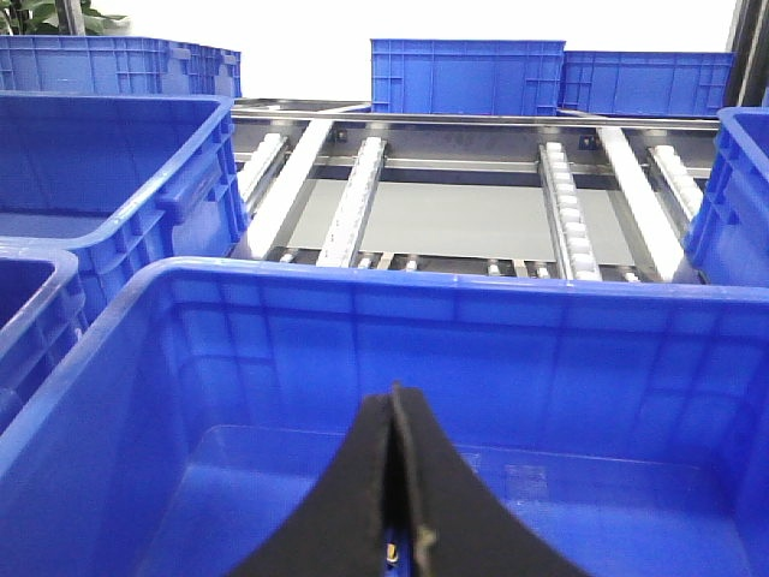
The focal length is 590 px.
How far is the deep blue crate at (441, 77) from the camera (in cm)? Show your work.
Physical span ~ 42.5 cm
Opposite edges: (372, 76), (558, 78)
Span in the image = sqrt((558 - 372)**2 + (78 - 76)**2) = 186 px
Distance from the camera = focal length * physical span / span in the image = 590 * 42.5 / 186 = 134.8 cm
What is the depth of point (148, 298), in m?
0.392
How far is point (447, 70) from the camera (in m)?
1.369
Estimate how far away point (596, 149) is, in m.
1.009
